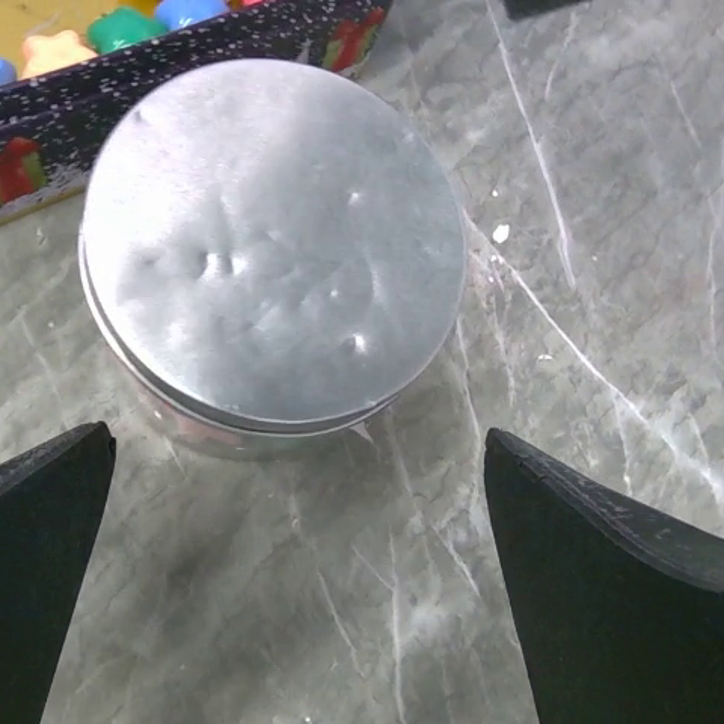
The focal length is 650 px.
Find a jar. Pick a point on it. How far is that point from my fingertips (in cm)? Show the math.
Where the fingertips would meet: at (294, 442), depth ≈ 14.9 cm
Jar: at (272, 257), depth ≈ 13.4 cm
Ahead = object depth − fingertip depth = 13.4 − 14.9 = -1.5 cm
Right of the fingertips ≈ -0.4 cm
Down from the fingertips ≈ -4.0 cm
Total distance = √(ahead² + right² + down²) = √((-1.5)² + (-0.4)² + (-4.0)²) = 4.3 cm
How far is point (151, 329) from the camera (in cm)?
12.4
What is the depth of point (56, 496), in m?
0.119
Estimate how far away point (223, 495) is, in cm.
18.8
